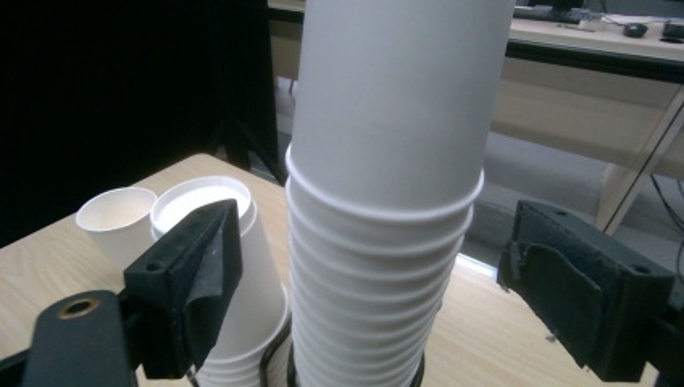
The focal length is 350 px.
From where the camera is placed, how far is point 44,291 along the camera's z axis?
45.4 cm

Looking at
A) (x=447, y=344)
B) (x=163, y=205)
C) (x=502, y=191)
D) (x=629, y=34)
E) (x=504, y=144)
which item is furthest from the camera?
(x=504, y=144)

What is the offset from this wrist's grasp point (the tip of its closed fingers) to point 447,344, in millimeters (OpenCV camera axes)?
(111, 164, 282)

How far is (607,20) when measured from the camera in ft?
4.620

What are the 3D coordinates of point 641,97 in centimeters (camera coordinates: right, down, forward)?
(102.2, -32.7, 118.7)

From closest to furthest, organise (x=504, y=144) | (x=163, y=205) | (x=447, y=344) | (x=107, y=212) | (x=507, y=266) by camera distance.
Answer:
(x=507, y=266), (x=163, y=205), (x=447, y=344), (x=107, y=212), (x=504, y=144)

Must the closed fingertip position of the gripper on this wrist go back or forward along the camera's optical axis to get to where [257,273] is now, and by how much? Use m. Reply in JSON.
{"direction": "forward", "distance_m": 0.116}

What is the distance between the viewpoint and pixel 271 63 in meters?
1.501

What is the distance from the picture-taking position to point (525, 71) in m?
1.379

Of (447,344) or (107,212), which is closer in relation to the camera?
(447,344)

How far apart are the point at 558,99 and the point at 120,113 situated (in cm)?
154.7

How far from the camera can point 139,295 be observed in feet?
0.207

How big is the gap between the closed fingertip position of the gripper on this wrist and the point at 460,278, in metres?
0.407

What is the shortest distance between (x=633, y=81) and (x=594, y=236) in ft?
4.932

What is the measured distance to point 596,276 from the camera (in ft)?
0.224

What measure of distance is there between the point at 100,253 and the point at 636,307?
606 mm

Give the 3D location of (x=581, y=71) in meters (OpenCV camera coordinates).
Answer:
(0.872, -0.442, 1.264)

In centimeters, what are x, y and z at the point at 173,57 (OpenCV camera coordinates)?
(-57.1, -46.3, 118.6)

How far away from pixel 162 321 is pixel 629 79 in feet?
5.147

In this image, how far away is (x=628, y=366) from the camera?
6.7 centimetres

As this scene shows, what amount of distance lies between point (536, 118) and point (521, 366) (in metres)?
1.321

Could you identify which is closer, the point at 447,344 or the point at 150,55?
the point at 447,344

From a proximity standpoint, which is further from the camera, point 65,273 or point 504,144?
point 504,144

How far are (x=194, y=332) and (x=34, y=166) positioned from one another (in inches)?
43.46

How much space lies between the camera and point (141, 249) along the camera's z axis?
428mm

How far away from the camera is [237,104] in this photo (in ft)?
4.984

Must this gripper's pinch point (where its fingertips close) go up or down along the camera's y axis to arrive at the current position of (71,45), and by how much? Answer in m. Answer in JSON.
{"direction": "up", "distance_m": 0.384}
